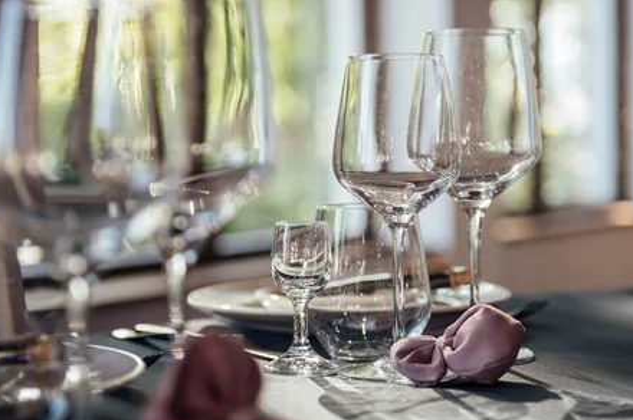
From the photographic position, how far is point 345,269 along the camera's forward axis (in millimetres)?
892

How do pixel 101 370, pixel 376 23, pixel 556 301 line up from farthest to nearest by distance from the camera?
pixel 376 23, pixel 556 301, pixel 101 370

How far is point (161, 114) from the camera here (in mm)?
550

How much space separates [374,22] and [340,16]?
135 mm

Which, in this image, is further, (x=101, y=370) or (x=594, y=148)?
(x=594, y=148)

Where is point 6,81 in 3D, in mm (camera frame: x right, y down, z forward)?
(-147, -61, 521)

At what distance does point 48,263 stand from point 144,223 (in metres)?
0.06

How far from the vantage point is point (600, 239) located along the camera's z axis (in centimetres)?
528

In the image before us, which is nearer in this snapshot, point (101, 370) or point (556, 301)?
point (101, 370)

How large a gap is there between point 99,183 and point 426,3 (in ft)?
12.3

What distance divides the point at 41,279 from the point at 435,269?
1696mm

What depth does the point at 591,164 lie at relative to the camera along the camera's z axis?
5458 mm

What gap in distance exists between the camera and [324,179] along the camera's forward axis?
4126 millimetres

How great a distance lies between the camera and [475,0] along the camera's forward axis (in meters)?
4.23

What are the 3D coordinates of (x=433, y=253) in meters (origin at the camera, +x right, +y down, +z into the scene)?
(0.46, 0.17, 4.25)

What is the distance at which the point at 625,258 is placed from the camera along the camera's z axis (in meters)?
5.46

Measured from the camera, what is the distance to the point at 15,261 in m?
0.71

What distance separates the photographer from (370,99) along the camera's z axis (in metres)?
0.82

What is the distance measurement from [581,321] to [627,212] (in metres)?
4.65

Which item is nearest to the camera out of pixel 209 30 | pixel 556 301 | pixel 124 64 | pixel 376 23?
pixel 124 64

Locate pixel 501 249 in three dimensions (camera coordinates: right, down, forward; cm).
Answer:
(80, 17, 465)

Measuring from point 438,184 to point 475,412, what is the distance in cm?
20

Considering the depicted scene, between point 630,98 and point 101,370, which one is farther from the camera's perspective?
point 630,98
